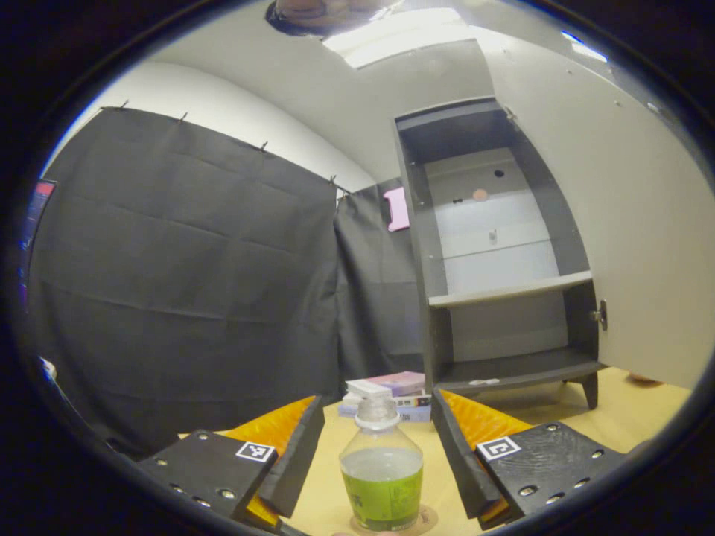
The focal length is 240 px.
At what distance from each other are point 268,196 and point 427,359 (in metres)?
1.222

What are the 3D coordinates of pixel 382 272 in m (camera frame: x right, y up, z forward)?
(0.132, -0.029, 1.252)

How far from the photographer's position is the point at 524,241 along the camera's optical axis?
63.4cm

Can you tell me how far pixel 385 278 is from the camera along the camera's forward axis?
1.229 metres

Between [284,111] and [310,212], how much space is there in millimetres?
1683

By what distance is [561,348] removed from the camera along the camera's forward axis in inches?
18.12

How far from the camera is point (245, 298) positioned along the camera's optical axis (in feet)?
3.231

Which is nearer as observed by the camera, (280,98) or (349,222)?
(349,222)

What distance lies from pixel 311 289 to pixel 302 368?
46.9 centimetres

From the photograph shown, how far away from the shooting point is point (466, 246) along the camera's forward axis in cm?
73.5

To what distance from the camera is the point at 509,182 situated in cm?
70.2

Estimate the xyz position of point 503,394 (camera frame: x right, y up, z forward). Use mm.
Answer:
(432, -431, 520)

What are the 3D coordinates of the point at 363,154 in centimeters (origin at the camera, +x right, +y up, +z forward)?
(6.6, 163.7, 270.9)

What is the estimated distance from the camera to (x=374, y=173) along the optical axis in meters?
3.050

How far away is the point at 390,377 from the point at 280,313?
630mm

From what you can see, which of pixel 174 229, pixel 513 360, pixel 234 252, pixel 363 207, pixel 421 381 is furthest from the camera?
pixel 363 207

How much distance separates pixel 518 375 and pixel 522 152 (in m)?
0.758

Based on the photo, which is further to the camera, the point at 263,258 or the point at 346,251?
the point at 346,251

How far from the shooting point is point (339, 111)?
6.651 feet

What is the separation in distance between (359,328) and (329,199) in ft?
3.382

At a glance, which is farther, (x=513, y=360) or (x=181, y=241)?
(x=181, y=241)

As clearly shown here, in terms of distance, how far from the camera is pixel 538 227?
2.014ft

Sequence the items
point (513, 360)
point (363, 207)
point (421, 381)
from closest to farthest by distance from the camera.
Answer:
point (513, 360) → point (421, 381) → point (363, 207)
